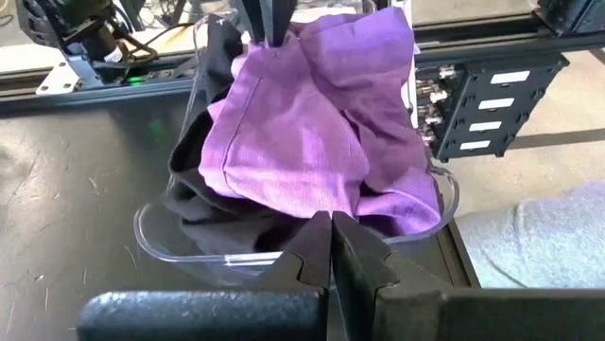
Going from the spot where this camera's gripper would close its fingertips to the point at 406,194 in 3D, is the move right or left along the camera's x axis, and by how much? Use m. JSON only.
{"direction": "right", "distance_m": 0.044}

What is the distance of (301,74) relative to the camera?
0.666 feet

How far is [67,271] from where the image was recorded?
0.256 meters

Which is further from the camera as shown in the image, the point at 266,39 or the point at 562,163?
the point at 562,163

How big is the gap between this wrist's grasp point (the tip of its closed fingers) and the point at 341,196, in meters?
0.044

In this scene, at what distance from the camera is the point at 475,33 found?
1.243ft

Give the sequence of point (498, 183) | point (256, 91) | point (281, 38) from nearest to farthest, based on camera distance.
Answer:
point (256, 91) < point (281, 38) < point (498, 183)

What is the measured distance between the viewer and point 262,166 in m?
0.156

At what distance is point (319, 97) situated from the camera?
0.188 m

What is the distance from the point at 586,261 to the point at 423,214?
38.2 cm

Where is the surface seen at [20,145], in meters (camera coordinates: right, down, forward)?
(-0.339, -0.033, 0.361)

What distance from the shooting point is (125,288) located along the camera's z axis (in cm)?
24.2

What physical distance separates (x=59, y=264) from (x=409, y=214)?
0.290 meters

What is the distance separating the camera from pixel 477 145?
18.73 inches

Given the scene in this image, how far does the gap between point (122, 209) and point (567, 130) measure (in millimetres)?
1670

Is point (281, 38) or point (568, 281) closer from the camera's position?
point (281, 38)

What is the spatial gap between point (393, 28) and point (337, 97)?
2.47 inches

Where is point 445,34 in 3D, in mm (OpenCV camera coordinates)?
(173, -170, 374)

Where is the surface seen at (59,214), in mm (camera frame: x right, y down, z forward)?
(-237, 40, 293)

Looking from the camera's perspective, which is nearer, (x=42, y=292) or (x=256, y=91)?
(x=256, y=91)

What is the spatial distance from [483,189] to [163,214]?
1.201 metres

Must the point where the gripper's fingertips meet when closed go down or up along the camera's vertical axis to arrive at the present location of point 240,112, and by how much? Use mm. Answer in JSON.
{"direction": "up", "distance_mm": 54}

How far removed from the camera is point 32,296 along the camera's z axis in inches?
9.68

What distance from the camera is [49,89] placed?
39.2 centimetres

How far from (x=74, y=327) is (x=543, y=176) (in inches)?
57.28

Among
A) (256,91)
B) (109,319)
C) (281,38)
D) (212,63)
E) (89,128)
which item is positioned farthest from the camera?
(89,128)

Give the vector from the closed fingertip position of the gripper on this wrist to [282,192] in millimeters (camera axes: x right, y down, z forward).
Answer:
(-21, -9, 45)
